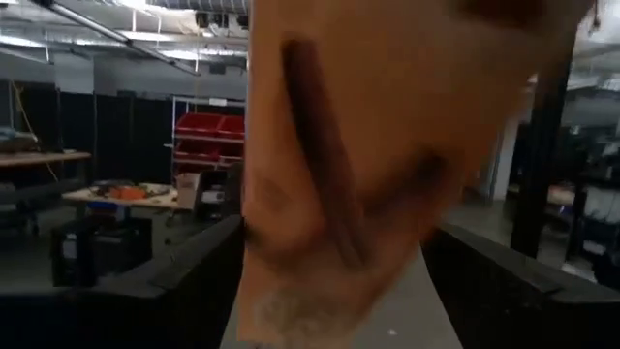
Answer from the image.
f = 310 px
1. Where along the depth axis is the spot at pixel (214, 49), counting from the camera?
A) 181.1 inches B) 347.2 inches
A
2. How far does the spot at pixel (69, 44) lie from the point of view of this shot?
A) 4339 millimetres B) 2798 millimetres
A
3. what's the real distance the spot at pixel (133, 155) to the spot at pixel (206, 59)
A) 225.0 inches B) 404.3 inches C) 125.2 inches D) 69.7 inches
D
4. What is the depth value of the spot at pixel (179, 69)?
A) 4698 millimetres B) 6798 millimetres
A
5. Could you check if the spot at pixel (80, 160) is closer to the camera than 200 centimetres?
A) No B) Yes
A
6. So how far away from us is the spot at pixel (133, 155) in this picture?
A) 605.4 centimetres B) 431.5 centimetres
B
